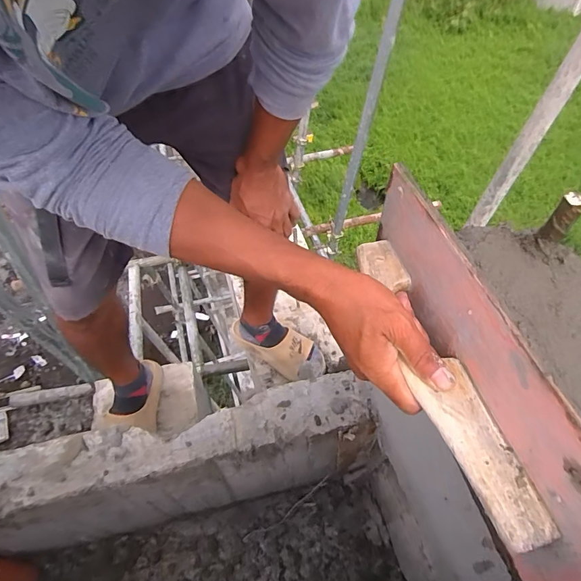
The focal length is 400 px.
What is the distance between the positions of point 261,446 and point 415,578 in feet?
1.197

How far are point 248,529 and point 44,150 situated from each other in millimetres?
782

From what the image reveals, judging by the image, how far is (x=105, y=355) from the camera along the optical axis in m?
0.721

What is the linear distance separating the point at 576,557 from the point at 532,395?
3.86 inches

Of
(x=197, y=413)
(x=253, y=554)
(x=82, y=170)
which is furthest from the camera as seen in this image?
(x=197, y=413)

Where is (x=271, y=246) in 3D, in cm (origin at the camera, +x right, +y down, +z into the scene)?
(-1.5, -3.8, 33.3)

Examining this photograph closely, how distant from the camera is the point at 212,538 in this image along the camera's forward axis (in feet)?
2.631

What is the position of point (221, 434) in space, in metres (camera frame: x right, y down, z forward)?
(-0.105, 0.220, 0.624)

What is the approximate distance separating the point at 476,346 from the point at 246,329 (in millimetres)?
766

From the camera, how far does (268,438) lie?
61.7cm

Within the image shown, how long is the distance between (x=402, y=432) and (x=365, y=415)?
10.6 cm

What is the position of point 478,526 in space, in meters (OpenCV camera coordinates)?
(0.185, 0.231, 0.398)

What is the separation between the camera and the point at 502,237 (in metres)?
0.335

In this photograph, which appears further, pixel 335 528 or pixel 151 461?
pixel 335 528

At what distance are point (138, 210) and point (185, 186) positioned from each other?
0.144 feet

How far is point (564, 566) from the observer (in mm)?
258

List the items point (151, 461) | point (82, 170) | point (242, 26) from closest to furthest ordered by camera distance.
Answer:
point (82, 170)
point (242, 26)
point (151, 461)

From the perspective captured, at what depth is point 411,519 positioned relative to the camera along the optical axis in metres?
0.624

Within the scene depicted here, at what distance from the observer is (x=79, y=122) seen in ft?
0.970

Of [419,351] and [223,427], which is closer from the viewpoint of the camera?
[419,351]

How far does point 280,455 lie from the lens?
0.657 m

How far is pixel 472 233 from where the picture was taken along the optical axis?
344 mm

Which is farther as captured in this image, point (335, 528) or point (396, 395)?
point (335, 528)
